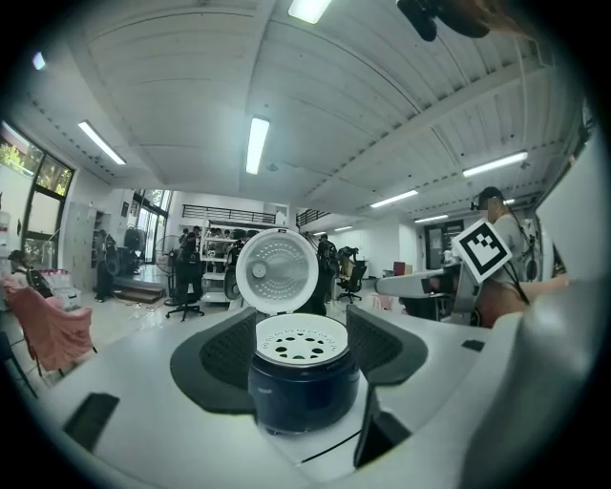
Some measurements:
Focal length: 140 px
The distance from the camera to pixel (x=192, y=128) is 144 cm.
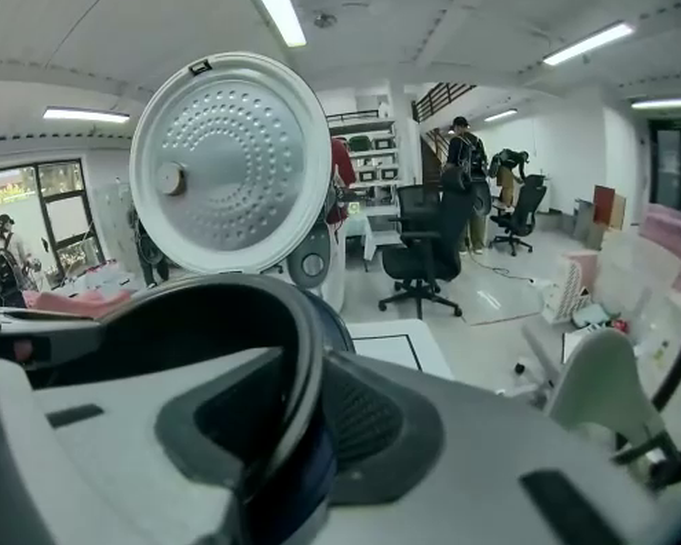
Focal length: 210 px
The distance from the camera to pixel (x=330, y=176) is 20 cm.
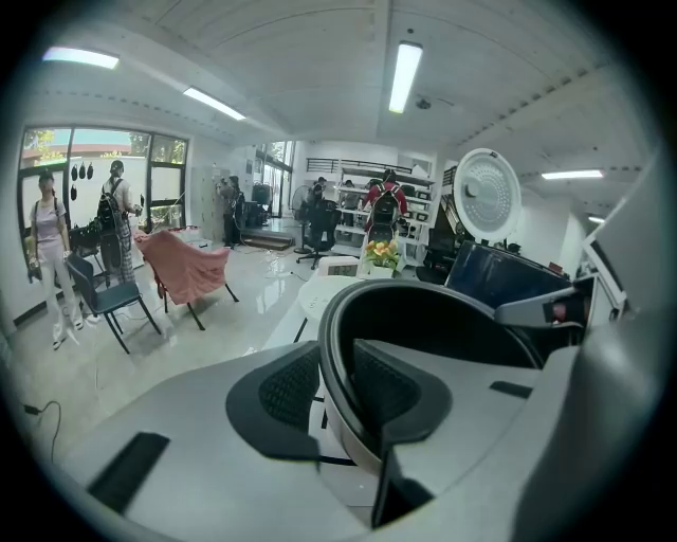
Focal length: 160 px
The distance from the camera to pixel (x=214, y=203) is 304 cm.
